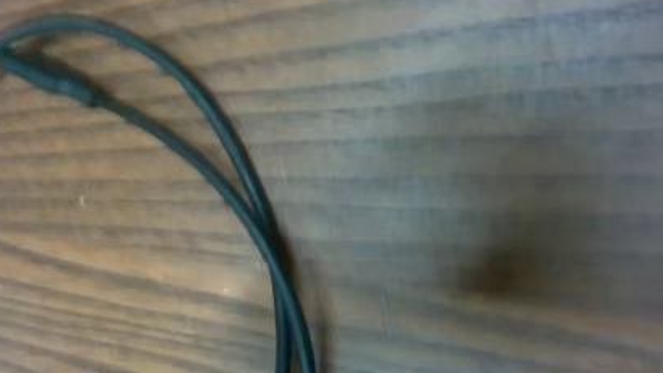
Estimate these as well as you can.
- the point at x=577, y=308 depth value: 12.2 centimeters
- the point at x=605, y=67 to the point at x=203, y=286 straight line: 11.1 centimeters
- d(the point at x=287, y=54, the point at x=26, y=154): 9.2 centimeters
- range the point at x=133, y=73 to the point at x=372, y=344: 10.0 centimeters
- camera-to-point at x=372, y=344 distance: 13.4 centimeters
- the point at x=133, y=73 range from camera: 14.7 centimeters
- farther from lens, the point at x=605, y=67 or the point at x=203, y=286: the point at x=203, y=286
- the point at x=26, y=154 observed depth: 15.9 centimeters
